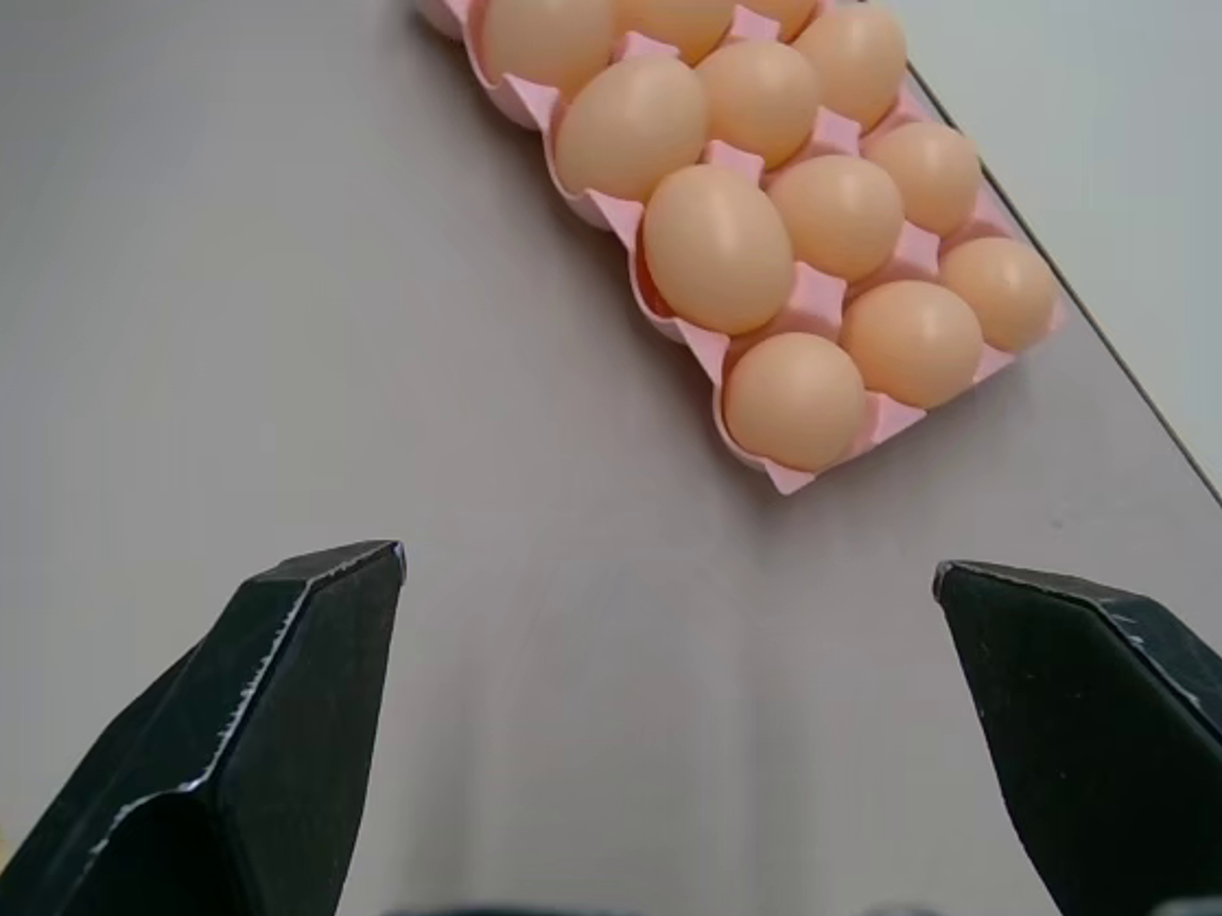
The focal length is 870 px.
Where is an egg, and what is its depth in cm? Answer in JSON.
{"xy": [910, 333], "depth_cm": 25.0}
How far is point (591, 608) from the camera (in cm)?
23.3
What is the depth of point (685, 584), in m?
0.24
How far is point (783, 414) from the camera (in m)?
0.23
